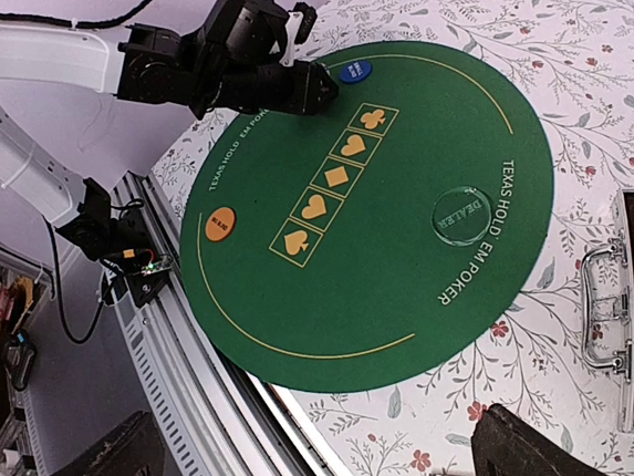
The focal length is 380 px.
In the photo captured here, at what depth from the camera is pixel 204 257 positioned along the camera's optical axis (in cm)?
47.9

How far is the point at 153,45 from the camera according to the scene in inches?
11.78

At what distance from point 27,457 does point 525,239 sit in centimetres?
86.6

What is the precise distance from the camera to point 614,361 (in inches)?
8.56

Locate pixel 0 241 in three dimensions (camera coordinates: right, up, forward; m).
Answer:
(-0.642, -0.006, 0.578)

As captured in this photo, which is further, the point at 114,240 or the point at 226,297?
the point at 114,240

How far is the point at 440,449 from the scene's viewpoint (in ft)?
0.89

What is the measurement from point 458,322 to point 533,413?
0.10m

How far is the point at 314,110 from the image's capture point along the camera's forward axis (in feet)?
1.46

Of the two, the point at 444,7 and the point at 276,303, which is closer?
the point at 276,303

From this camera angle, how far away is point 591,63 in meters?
0.34

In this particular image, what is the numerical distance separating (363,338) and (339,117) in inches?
11.18

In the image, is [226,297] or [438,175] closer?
[438,175]

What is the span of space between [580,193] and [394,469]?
309mm

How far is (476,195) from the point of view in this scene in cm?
34.7

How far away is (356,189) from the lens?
417mm

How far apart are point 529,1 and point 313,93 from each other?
0.37 meters

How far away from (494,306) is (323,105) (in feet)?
1.07

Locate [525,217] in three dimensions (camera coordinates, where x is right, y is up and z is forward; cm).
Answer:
(19.6, 2.0, 31.9)

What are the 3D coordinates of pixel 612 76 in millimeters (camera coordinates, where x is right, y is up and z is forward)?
(353, 192, 326)

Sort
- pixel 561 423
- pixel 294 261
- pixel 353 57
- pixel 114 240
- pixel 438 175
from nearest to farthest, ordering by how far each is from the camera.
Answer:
pixel 561 423 → pixel 438 175 → pixel 294 261 → pixel 114 240 → pixel 353 57

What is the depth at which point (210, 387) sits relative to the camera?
39.4 cm

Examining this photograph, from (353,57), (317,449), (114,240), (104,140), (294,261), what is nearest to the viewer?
(317,449)
